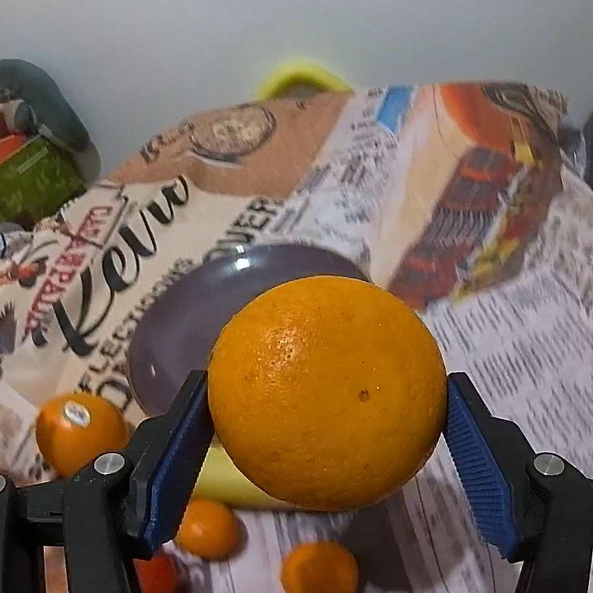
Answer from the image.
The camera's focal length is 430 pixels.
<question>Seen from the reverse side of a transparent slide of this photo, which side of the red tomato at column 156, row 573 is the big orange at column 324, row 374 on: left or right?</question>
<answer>left</answer>
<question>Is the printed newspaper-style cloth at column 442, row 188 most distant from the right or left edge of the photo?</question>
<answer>left</answer>
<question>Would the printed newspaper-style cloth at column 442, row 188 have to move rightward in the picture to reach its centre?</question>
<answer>no</answer>
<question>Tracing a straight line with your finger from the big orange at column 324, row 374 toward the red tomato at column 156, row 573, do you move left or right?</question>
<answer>left</answer>
